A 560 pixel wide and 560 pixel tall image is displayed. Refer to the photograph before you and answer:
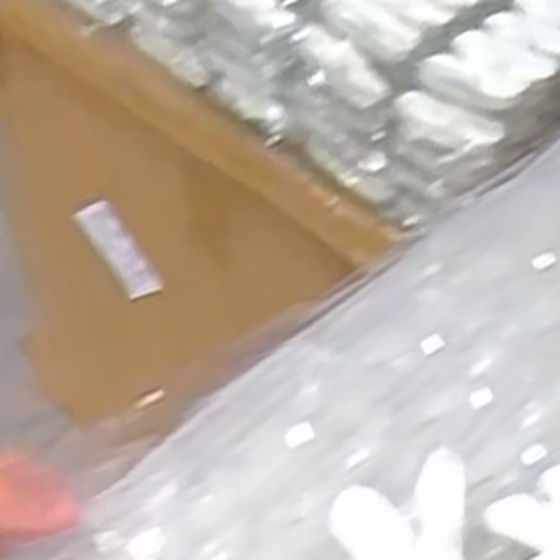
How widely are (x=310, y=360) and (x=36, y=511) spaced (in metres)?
0.141

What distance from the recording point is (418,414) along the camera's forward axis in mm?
576

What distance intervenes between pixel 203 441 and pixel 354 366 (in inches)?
2.90

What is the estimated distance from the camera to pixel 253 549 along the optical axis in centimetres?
52.2

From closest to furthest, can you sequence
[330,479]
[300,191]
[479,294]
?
[330,479] → [479,294] → [300,191]

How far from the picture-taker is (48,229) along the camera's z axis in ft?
4.680

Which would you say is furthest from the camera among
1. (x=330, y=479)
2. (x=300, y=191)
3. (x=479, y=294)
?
(x=300, y=191)

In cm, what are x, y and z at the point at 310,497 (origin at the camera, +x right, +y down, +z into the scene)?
(1.2, 8.2, 54.1)

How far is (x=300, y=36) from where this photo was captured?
825 millimetres

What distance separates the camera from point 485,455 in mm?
573

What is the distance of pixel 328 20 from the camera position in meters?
0.827

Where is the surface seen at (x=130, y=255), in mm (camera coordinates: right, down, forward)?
(-115, -20, 1095)

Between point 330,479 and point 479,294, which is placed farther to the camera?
point 479,294

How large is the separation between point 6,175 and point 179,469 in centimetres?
99.1

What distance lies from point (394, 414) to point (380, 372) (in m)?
0.019

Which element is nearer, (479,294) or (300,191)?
(479,294)

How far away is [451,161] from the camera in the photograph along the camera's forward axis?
76.9cm

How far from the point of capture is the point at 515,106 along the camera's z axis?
2.570ft

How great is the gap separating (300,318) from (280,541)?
4.15 inches

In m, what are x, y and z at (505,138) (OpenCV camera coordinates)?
(0.125, -0.078, 0.771)

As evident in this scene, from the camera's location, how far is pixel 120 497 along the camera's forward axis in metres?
0.525

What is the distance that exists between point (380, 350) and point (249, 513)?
0.097m

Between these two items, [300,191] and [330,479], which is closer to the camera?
[330,479]
